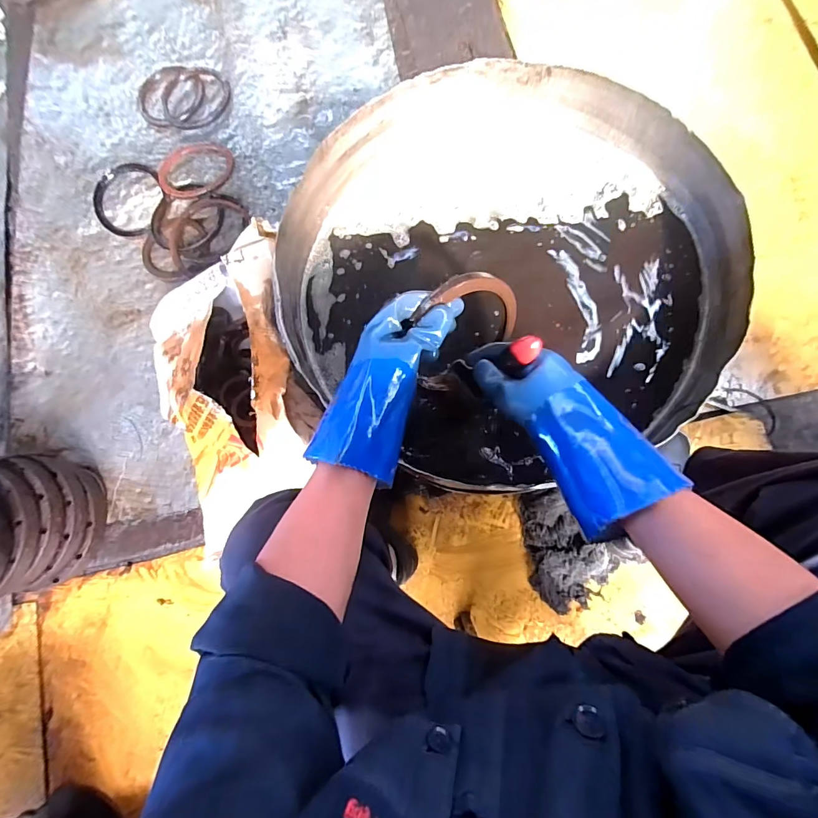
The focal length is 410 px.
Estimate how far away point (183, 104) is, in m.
0.995
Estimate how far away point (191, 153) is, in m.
0.928
